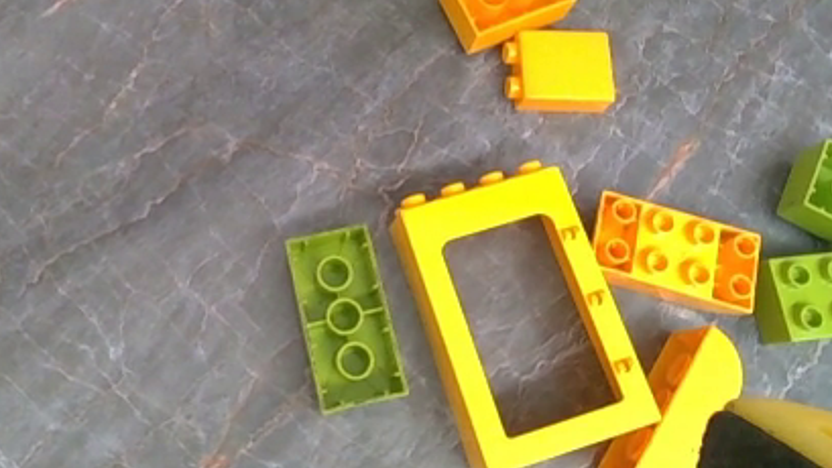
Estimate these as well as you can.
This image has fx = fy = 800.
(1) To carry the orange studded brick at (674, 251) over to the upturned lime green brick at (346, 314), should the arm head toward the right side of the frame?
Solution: no
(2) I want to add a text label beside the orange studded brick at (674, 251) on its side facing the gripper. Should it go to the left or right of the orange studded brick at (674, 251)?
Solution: left
